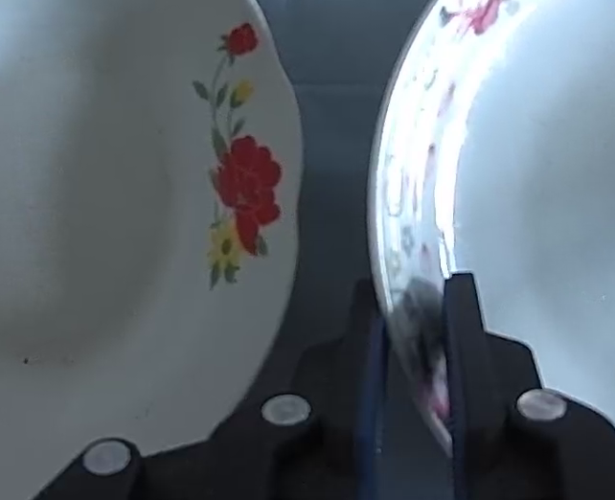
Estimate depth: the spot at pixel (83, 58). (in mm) 168 mm
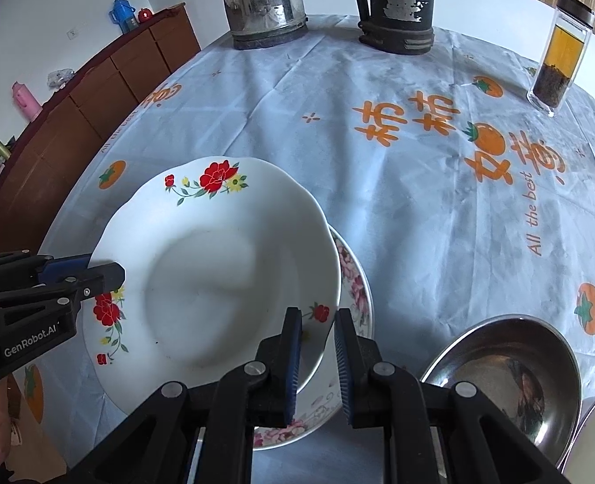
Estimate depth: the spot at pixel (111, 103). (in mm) 1399 mm
